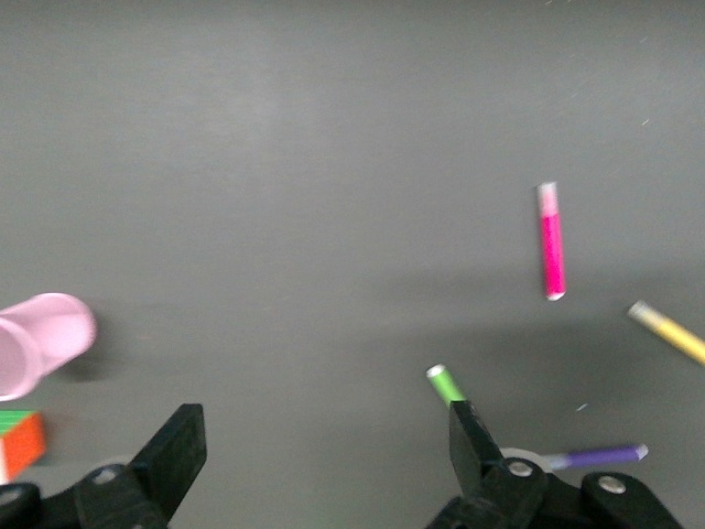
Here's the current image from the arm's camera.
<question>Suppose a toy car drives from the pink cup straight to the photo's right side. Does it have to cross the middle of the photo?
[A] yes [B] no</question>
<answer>[A]</answer>
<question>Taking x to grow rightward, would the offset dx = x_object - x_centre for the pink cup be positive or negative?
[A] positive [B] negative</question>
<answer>[B]</answer>
